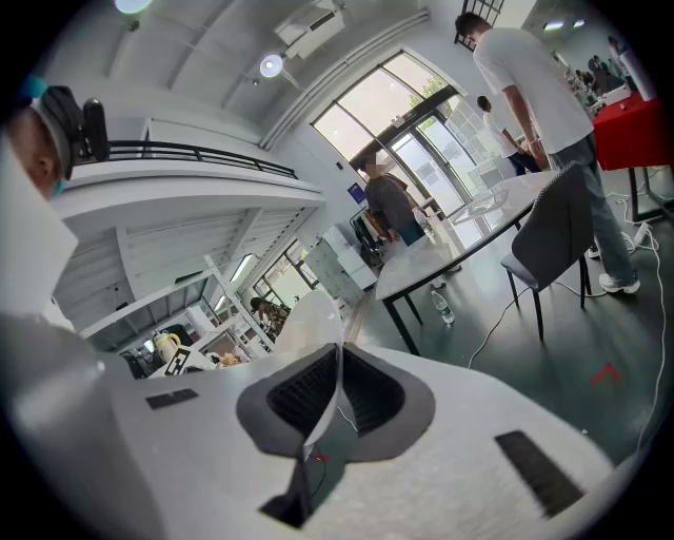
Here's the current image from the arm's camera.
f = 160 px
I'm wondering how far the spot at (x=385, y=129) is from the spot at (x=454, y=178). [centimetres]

202.4 cm.

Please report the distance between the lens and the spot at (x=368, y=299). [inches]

139.9 in.

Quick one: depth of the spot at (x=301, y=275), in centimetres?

523.1 cm.

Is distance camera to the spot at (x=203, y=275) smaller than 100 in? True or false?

True.

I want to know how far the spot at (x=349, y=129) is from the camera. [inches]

135.7 in.

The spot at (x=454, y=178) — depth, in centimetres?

297.9 cm.

